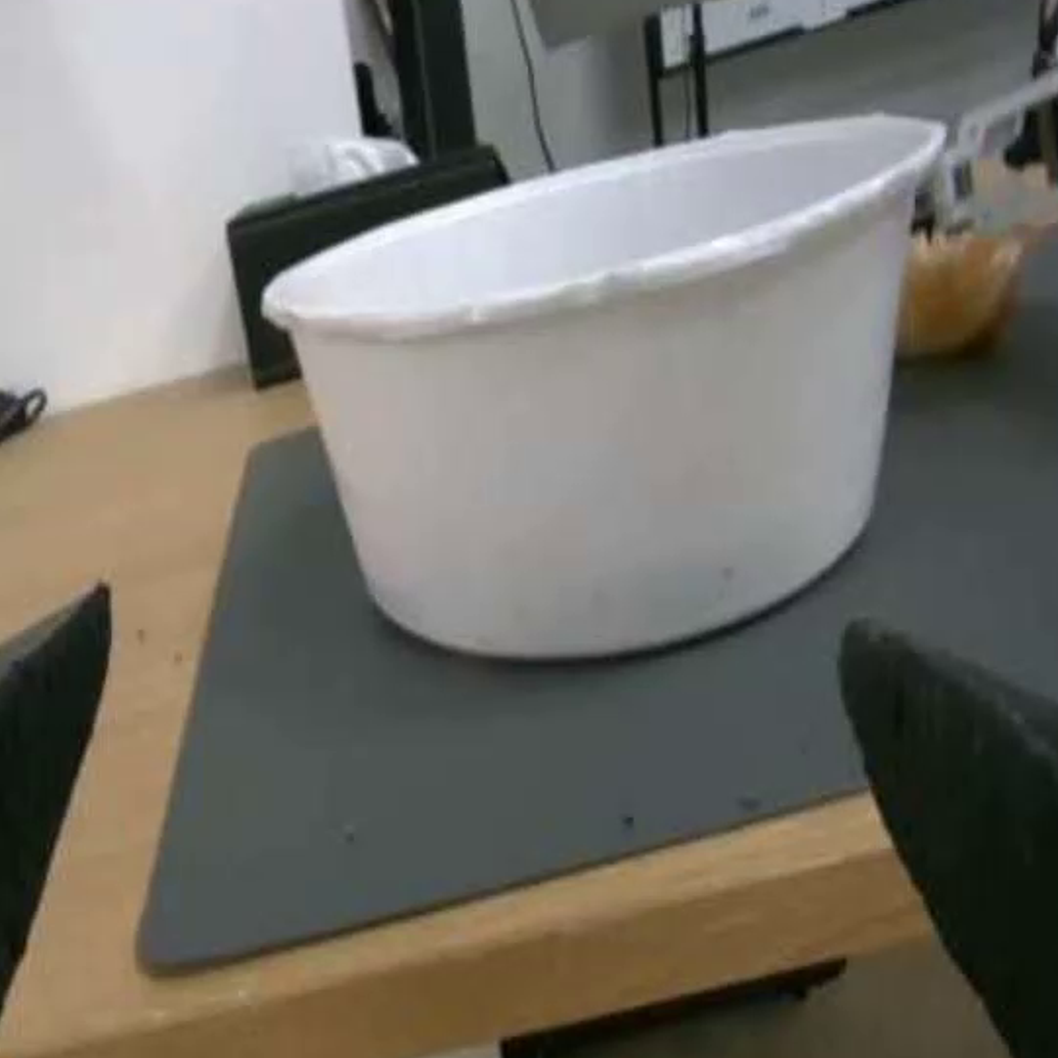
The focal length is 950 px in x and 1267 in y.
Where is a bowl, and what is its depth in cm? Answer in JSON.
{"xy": [615, 431], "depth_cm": 26.0}
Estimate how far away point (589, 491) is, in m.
0.27
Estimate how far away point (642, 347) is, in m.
0.25
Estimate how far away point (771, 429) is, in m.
0.27
